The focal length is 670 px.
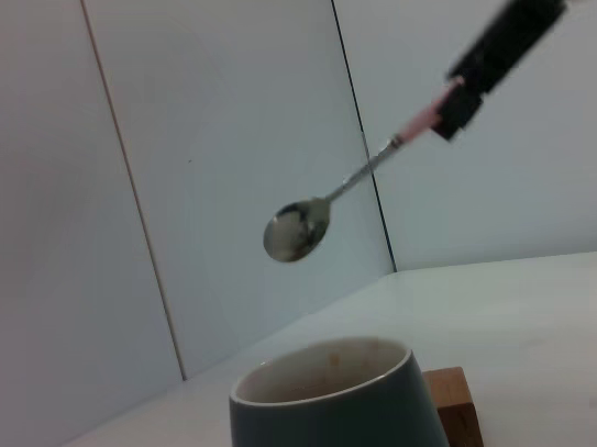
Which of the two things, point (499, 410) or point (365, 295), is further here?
point (365, 295)

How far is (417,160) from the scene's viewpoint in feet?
3.121

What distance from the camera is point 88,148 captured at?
2.103 ft

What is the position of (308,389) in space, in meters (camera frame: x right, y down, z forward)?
(0.005, 0.076, 0.307)

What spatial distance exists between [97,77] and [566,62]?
0.535 m

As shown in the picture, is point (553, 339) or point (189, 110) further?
point (189, 110)

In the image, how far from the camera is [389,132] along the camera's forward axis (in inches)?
38.18

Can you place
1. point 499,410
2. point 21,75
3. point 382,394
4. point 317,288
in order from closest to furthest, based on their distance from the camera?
point 382,394 < point 499,410 < point 21,75 < point 317,288

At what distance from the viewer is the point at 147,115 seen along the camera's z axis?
0.702 metres

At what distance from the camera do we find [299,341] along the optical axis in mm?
734

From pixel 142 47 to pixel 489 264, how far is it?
0.510 m

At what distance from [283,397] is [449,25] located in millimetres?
701

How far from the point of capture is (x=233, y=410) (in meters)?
0.275

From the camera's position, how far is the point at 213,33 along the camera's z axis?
2.602ft

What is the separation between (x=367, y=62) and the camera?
0.971m

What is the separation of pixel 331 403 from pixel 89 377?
419mm

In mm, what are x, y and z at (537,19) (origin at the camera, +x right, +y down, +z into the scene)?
(137, -118, 390)
